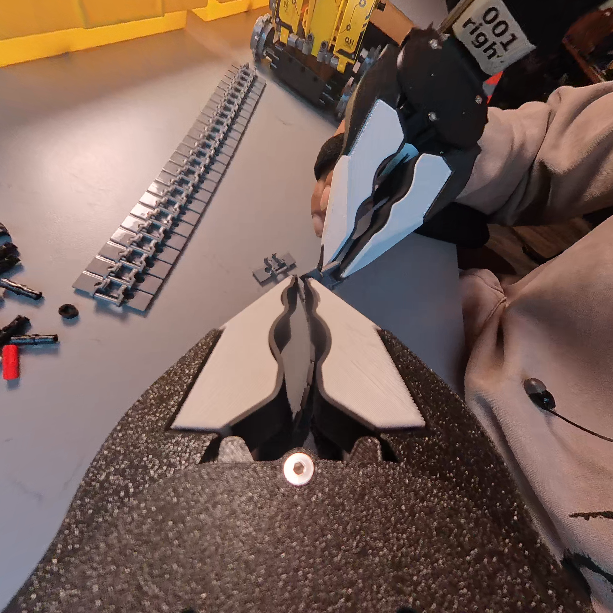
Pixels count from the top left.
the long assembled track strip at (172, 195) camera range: 0.190 meters.
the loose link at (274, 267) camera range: 0.198 meters.
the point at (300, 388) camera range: 0.175 meters.
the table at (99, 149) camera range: 0.183 meters.
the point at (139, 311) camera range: 0.154 meters.
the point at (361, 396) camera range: 0.072 meters.
